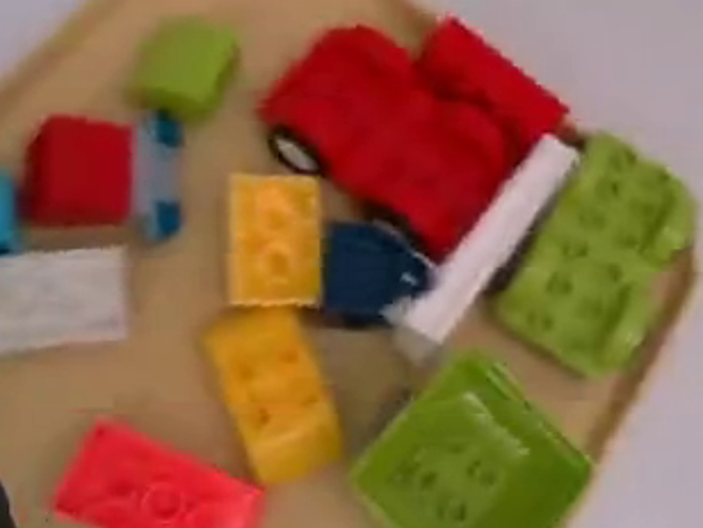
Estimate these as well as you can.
- distance from camera to pixel (327, 108): 33.9cm
- range the yellow block @ (275, 394) to pixel (281, 312): 3.0cm
- the yellow block @ (275, 394) range from camera: 31.9cm
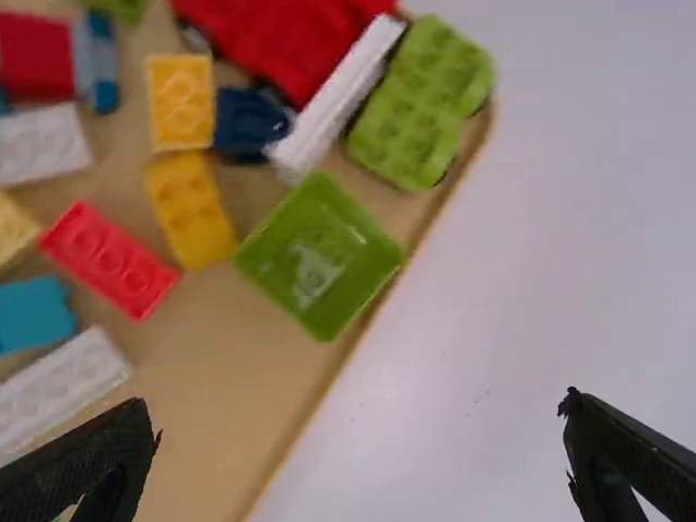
- distance from camera to the red brick @ (109, 258): 22.6cm
- range pixel (170, 81) to the red brick @ (109, 258): 9.7cm
- pixel (170, 81) range from camera: 22.1cm
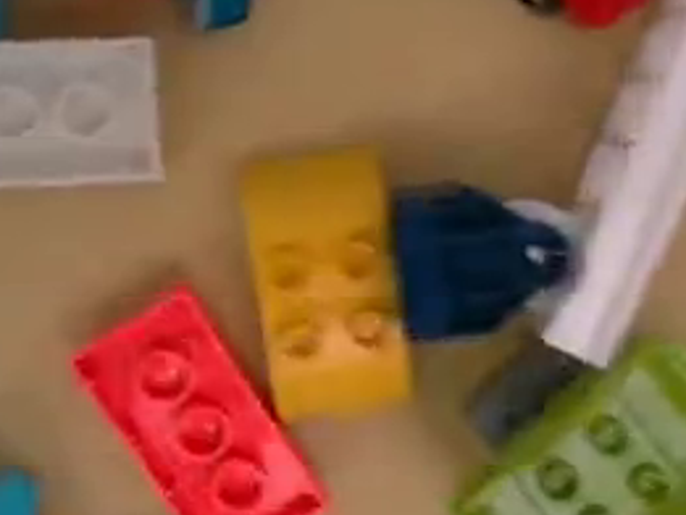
- distance from camera to the yellow block @ (324, 282): 23.9cm
- range the yellow block @ (324, 282) to pixel (201, 432): 4.9cm
- pixel (679, 124) range from camera: 21.7cm
